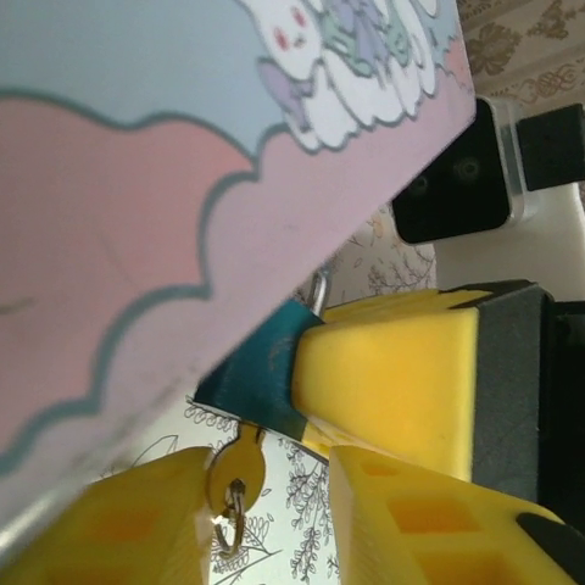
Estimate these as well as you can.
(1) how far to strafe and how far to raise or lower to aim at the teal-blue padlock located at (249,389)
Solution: Left: 5 millimetres; up: 21 millimetres
